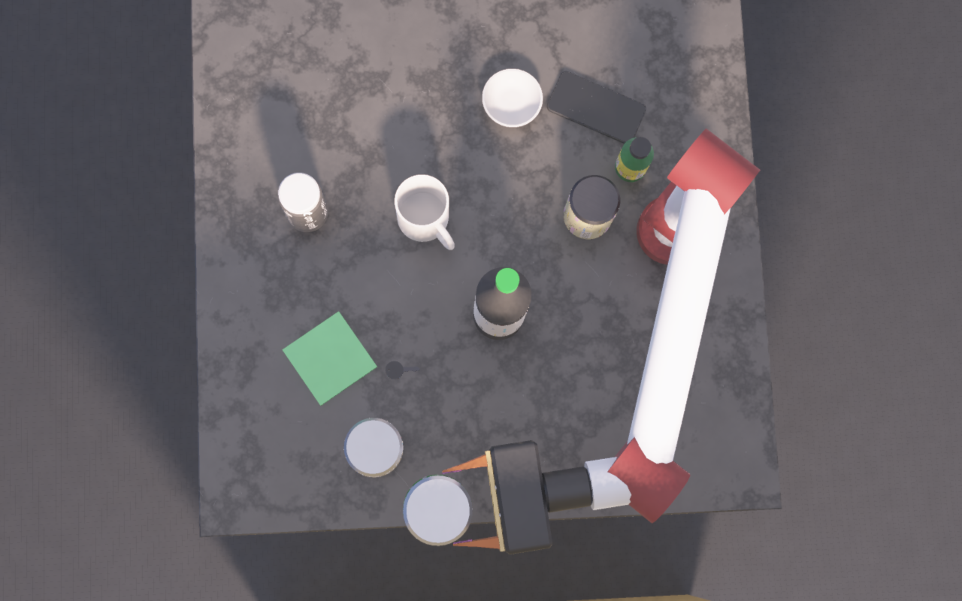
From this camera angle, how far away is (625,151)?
205.7 cm

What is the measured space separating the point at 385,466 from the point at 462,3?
727 millimetres

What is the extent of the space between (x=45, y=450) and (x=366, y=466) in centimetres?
122.1

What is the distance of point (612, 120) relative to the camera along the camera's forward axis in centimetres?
214.8

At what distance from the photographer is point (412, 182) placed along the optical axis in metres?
2.05

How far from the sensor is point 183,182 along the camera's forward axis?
308.1 centimetres

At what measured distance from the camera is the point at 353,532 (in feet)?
9.74

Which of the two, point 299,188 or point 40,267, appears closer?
point 299,188

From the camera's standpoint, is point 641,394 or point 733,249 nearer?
point 641,394

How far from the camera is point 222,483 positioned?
80.80 inches

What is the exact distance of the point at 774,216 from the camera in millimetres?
3104

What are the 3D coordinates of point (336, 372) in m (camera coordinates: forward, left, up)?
(2.077, 0.214, -0.107)

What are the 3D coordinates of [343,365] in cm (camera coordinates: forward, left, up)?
(207.9, 20.4, -9.6)

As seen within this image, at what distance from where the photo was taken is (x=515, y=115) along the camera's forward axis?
2150 millimetres

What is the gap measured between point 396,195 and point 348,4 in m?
0.35

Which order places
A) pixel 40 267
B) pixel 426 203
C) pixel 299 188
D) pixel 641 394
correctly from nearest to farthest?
pixel 641 394, pixel 299 188, pixel 426 203, pixel 40 267

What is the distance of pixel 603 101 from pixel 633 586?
4.026 feet
